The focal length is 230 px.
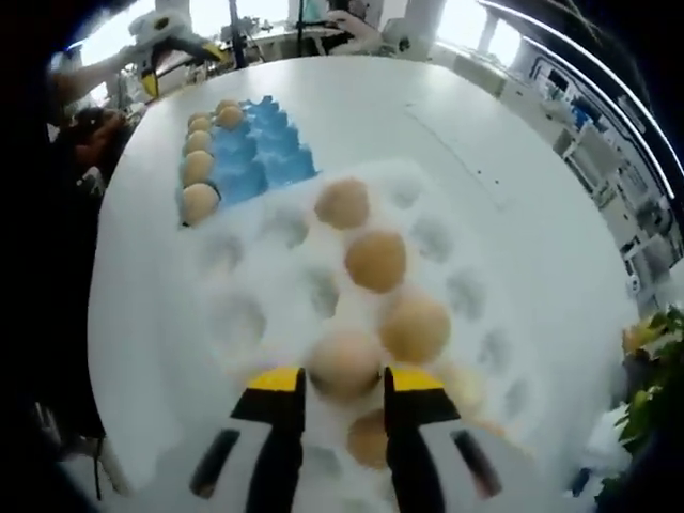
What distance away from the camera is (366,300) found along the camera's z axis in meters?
0.138

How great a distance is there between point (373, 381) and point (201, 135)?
0.916ft

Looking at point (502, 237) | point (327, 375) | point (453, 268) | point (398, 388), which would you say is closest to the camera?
point (398, 388)

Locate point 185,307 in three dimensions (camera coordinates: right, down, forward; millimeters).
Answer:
(-111, 31, 127)

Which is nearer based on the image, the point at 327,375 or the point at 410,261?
the point at 327,375

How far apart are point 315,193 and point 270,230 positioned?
4.7cm

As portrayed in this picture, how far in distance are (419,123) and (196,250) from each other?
367 mm

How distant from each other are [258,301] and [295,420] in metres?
0.082

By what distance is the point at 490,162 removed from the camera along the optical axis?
0.932 feet

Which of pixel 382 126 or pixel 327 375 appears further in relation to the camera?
pixel 382 126

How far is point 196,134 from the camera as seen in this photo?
18.2 cm

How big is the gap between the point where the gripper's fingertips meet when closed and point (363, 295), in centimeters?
3.7

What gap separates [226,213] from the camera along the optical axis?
158 mm

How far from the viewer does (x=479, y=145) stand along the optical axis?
0.307m

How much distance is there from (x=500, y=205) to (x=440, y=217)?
0.134m

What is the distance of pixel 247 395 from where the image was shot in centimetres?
7.6

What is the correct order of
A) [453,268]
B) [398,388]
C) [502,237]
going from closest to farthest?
[398,388]
[453,268]
[502,237]

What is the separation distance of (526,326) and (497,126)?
0.501 metres

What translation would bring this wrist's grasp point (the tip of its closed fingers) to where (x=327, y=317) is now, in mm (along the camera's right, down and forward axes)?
(-21, -22, 4)

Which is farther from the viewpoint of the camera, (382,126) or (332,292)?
(382,126)

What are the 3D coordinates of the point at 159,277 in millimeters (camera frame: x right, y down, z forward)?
(-170, 13, 156)

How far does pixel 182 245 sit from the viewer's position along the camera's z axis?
0.145 m

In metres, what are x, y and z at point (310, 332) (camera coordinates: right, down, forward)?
(-0.020, 0.041, 0.127)

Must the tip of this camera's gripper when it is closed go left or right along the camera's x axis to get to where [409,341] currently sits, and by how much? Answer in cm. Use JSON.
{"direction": "right", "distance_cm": 2.6}

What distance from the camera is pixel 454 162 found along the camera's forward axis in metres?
0.264

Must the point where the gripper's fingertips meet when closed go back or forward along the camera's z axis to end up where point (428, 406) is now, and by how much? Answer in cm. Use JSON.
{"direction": "back", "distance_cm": 5.7}

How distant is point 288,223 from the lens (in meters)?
0.159
